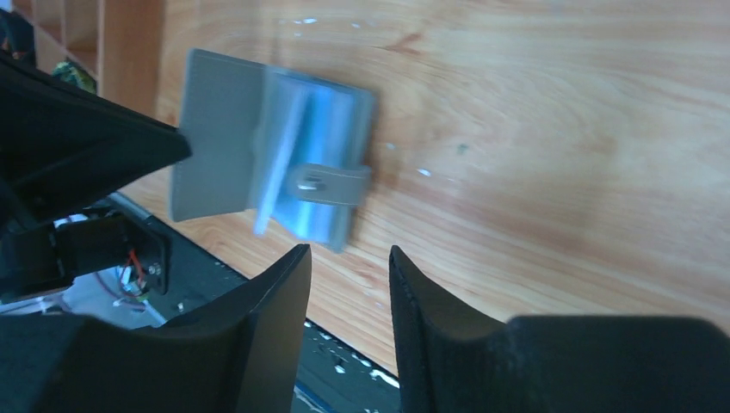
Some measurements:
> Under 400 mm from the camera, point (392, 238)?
Yep
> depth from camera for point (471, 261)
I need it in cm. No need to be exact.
20 cm
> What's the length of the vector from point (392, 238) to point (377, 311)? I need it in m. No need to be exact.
0.05 m
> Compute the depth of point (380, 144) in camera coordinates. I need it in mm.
222 mm
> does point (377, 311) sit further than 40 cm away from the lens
Nope
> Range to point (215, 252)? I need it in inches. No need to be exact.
14 in
